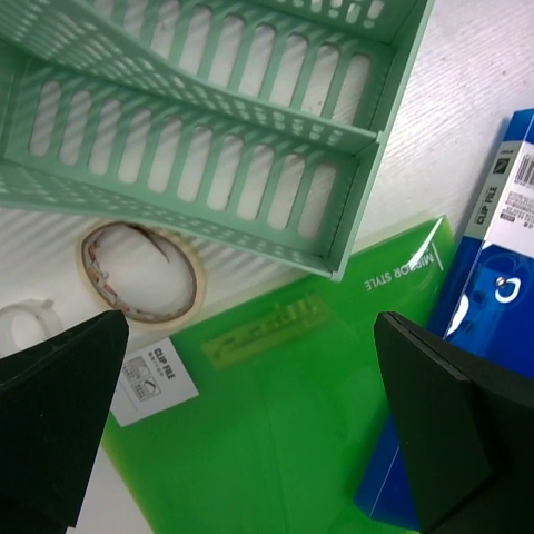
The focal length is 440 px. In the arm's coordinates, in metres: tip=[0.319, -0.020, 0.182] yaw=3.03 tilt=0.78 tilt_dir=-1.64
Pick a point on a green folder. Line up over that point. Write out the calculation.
Green folder: at (286, 423)
Going straight down, the gripper lands at: (270, 268)
Error right in the picture ≈ 0.012 m
Error up in the picture ≈ -0.123 m
Picture right, in the arm's axes = (cos(yaw), sin(yaw)) = (cos(3.03), sin(3.03)) = (-0.994, 0.111)
Picture up, in the arm's axes = (-sin(yaw), cos(yaw)) = (-0.111, -0.994)
Move = error right × picture right + error up × picture up = 0.012 × (-0.994, 0.111) + (-0.123) × (-0.111, -0.994) = (0.002, 0.124) m
Goal = tip + move = (0.319, -0.020) + (0.002, 0.124) = (0.321, 0.104) m
Distance to move = √(0.002² + 0.124²) = 0.124 m
Lined up to begin with (within 0.02 m)? 0.124 ≥ 0.02, so no
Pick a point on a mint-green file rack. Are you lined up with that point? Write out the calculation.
Mint-green file rack: at (196, 122)
Going straight down, the gripper lands at: (270, 268)
Error right in the picture ≈ -0.054 m
Error up in the picture ≈ 0.108 m
Picture right, in the arm's axes = (cos(yaw), sin(yaw)) = (cos(3.03), sin(3.03)) = (-0.994, 0.111)
Picture up, in the arm's axes = (-sin(yaw), cos(yaw)) = (-0.111, -0.994)
Move = error right × picture right + error up × picture up = -0.054 × (-0.994, 0.111) + 0.108 × (-0.111, -0.994) = (0.042, -0.113) m
Goal = tip + move = (0.319, -0.020) + (0.042, -0.113) = (0.361, -0.133) m
Distance to move = √(0.042² + (-0.113)²) = 0.121 m
Lined up (within 0.02 m)? 0.121 ≥ 0.02, so no
